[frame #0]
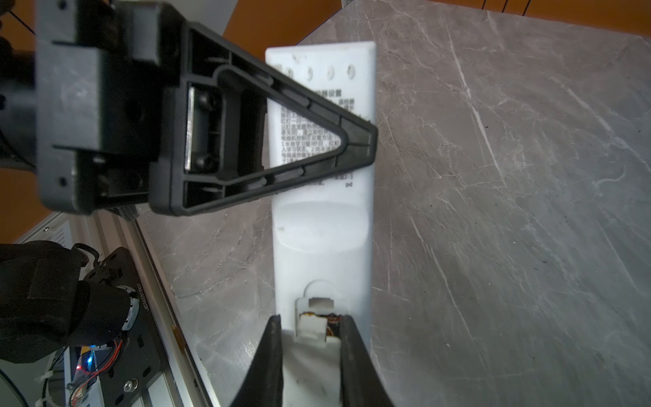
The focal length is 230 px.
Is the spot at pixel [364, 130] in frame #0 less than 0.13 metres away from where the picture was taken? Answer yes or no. Yes
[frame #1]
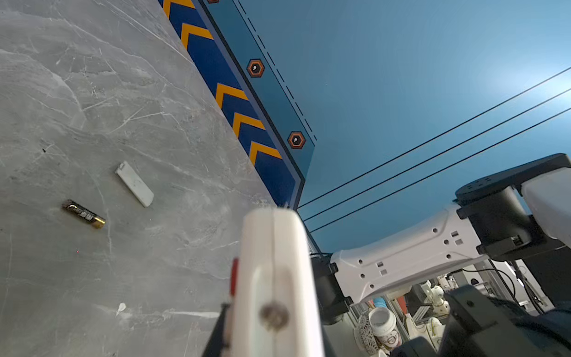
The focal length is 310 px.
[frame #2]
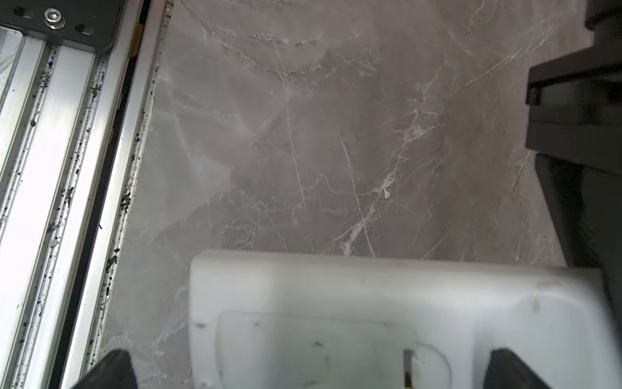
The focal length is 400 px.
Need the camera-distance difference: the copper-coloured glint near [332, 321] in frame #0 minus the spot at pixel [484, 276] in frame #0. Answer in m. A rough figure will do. About -0.14 metres
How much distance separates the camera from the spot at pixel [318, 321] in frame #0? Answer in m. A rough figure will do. About 0.09 metres
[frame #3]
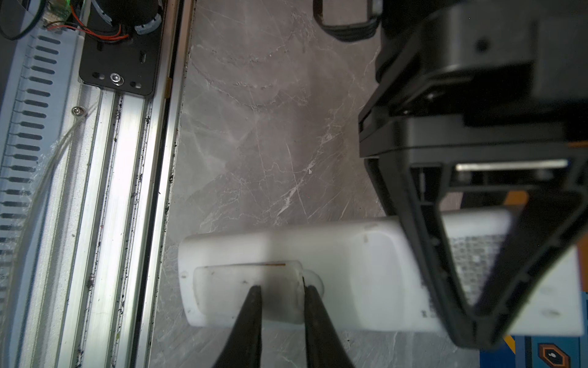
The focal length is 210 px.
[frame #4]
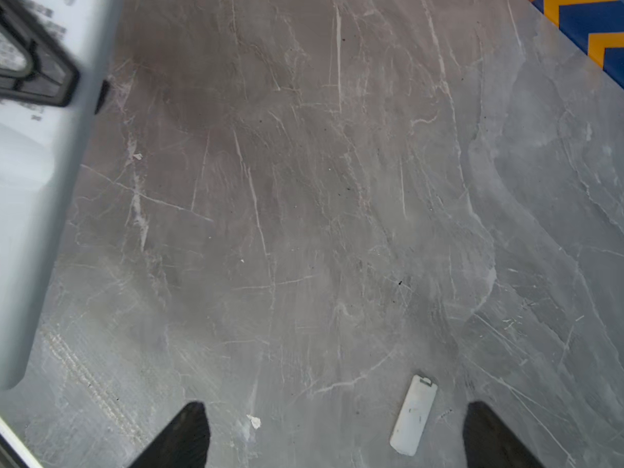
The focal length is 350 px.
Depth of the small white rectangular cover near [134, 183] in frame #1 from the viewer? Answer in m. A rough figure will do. About 0.39 metres
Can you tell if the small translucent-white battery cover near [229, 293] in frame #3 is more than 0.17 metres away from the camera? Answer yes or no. No
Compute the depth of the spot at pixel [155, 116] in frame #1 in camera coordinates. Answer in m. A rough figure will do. About 0.49 metres
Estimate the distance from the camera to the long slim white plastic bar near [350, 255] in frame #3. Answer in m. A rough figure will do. About 0.10 metres
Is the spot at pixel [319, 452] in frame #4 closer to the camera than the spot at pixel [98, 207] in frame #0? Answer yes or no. No
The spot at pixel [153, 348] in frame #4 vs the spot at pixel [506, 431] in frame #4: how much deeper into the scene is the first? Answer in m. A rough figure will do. About 0.23 metres
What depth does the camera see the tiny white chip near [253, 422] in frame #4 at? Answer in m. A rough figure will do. About 0.30 metres
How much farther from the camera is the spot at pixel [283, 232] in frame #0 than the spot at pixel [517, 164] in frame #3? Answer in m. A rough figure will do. 0.04 metres
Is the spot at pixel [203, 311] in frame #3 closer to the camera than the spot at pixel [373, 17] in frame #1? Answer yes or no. Yes
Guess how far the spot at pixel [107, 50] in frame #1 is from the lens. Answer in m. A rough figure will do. About 0.45 metres
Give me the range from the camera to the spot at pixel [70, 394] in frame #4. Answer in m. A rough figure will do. About 0.29 metres
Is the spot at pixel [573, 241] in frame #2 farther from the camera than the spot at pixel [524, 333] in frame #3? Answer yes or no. Yes
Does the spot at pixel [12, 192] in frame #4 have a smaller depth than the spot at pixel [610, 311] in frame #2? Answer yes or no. No
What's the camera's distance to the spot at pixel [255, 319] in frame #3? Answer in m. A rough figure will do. About 0.07 metres
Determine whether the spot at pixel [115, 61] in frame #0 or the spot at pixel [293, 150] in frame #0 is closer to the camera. The spot at pixel [115, 61] in frame #0
